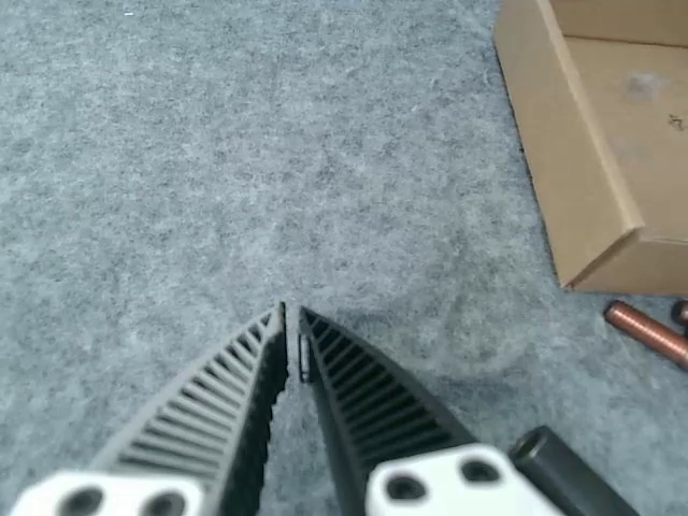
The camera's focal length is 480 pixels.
What distance separates the spot at [511, 404] from the camera, in millimetres? Roughly is fine. Number only. 162
What's the range from the camera to the worktop at [216, 161], in millimetres? Roughly is fine. Number only. 213
What distance separates the spot at [338, 269] from the camera, in millimetres? Roughly is fine. Number only. 186
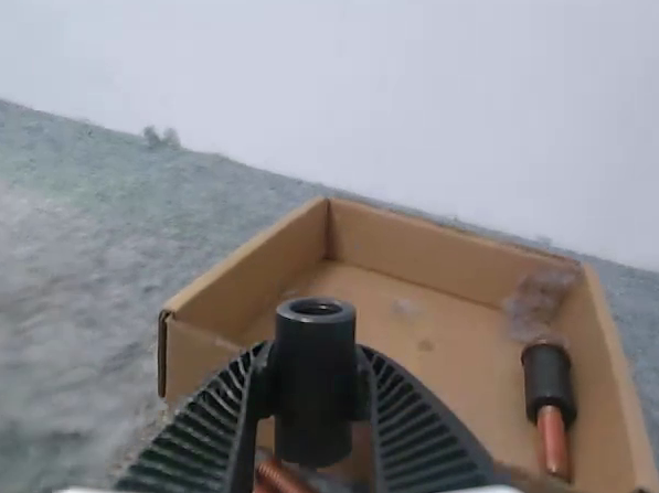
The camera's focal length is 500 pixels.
What distance separates the box at [457, 263] from the camera, in millimetres? Roughly is fine. Number only. 312
What's the range from the camera to the sleeve at [312, 411], in millimetres? Roughly is fine. Number only. 113
What distance separates the spot at [443, 473] from the camera, in millimetres? Roughly is fine. Number only. 79
